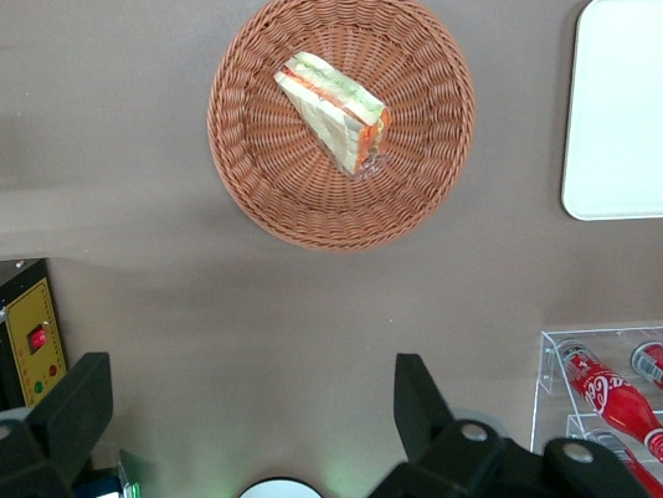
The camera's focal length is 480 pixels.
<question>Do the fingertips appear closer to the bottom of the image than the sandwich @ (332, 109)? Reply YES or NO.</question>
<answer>YES</answer>
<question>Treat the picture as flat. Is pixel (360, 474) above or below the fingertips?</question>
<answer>below</answer>
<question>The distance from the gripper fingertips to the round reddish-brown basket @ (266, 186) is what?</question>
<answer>0.419m</answer>
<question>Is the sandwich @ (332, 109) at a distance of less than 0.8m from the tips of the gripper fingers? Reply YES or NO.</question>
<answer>YES</answer>
